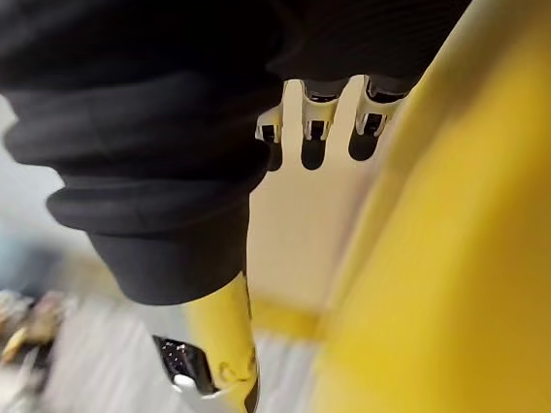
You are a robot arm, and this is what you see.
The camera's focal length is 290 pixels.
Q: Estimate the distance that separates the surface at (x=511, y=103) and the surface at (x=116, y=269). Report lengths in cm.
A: 13.9
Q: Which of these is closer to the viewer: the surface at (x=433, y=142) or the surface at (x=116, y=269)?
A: surface at (x=116, y=269)
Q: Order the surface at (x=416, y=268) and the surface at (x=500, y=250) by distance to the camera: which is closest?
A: surface at (x=500, y=250)
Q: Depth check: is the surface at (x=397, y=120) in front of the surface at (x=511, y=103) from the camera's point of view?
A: no
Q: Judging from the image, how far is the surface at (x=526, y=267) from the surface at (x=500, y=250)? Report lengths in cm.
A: 1.0
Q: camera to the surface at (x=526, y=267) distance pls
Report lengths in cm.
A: 9.0
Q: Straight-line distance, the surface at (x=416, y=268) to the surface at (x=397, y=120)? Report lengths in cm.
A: 9.6
